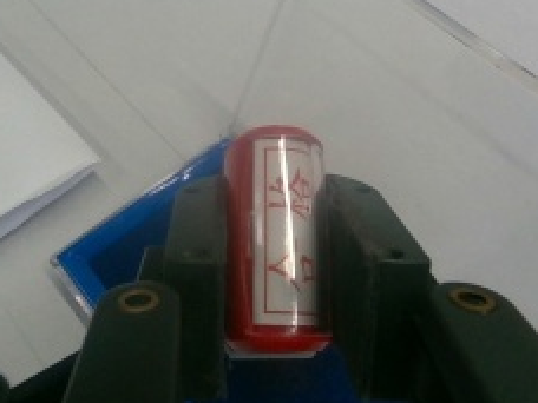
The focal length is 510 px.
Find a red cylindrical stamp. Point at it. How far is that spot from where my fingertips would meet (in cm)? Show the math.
Where the fingertips would meet: at (268, 220), depth: about 11.2 cm
Red cylindrical stamp: at (274, 324), depth: about 8.5 cm
Forward = object depth - fingertip depth = 8.5 - 11.2 = -2.7 cm
Right of the fingertips: about -0.1 cm
Down from the fingertips: about 1.6 cm
Total distance = sqrt(forward^2 + right^2 + down^2) = sqrt((-2.7)^2 + (-0.1)^2 + 1.6^2) = 3.1 cm
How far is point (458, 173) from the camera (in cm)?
21.9
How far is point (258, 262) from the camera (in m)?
0.089
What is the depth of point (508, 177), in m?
0.219
